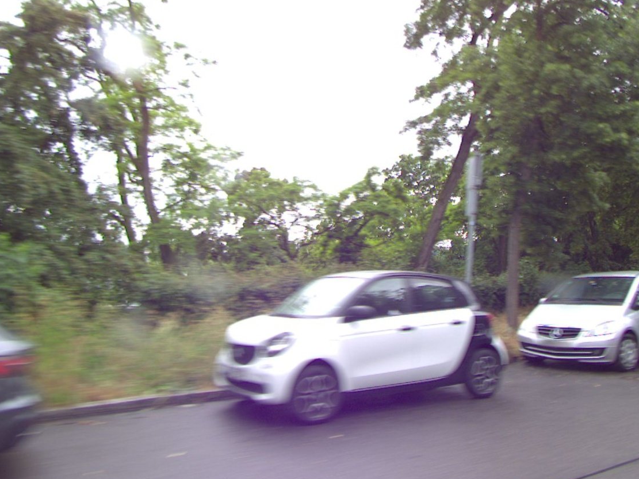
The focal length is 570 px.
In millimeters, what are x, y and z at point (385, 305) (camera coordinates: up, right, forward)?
(-709, 727, 6306)

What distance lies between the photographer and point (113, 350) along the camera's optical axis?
7.72m

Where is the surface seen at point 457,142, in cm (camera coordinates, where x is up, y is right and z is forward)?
(312, 461, 1929)

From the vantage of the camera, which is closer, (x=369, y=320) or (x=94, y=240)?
(x=369, y=320)

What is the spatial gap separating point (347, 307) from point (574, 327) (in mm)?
4903

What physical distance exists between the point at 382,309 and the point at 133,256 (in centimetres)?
864

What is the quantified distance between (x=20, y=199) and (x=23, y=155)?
1.32 meters

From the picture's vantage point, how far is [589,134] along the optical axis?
1104 cm

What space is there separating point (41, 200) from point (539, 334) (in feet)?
35.9

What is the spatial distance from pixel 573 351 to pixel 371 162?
10.8 m

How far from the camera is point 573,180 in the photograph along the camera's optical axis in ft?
46.6

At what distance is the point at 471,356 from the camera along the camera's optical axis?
7.08 m

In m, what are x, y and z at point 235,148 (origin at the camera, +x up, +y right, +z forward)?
(2.88, -2.79, 18.74)

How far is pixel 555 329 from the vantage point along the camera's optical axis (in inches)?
374

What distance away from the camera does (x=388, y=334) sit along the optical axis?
6300 mm

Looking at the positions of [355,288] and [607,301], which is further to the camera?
[607,301]

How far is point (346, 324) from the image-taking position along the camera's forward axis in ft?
19.9

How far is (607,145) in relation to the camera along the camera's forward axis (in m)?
11.2

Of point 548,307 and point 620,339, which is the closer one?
point 620,339

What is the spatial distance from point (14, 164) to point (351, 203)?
9456 mm

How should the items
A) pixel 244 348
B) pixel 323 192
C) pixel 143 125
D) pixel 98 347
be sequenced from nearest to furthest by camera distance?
1. pixel 244 348
2. pixel 98 347
3. pixel 143 125
4. pixel 323 192

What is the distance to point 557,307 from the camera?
9804 mm

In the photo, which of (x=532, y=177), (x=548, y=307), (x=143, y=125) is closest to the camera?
(x=548, y=307)
